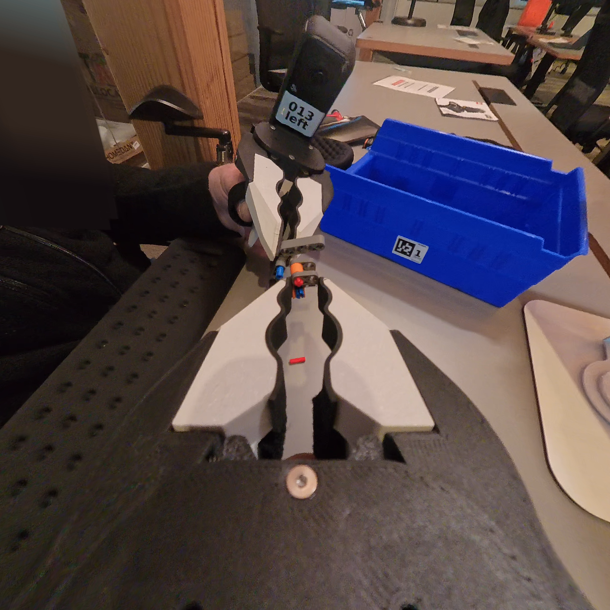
Is the surface at (568, 1) nearer to the camera than the small grey connector seen at (305, 275), or the other way round?
=> The small grey connector seen at (305, 275)
The surface at (485, 382) and the surface at (490, 48): which one is nearer to the camera?
=> The surface at (485, 382)
I want to know how far the surface at (536, 436) is from the camera. No need to be exact. Say it as you would aloud.
=> Two hundred twenty-nine millimetres
Which object has the greater depth, the surface at (546, 525) or the surface at (405, 48)?
=> The surface at (405, 48)
